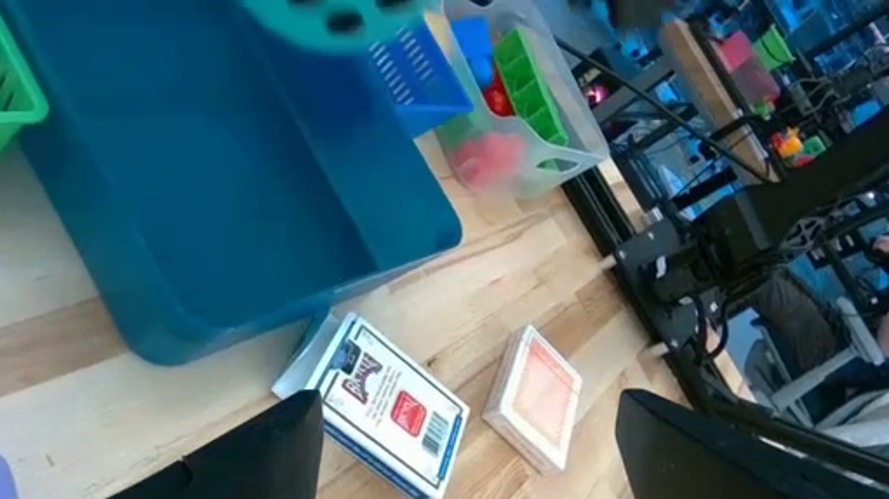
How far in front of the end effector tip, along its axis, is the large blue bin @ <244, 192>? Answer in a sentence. The gripper's remaining advance to be level with the large blue bin @ <244, 192> is 23.6 cm.
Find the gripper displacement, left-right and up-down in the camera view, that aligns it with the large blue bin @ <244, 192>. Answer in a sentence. Centering the claw on the large blue bin @ <244, 192> means moving it 11.8 cm to the left and 1.3 cm up.
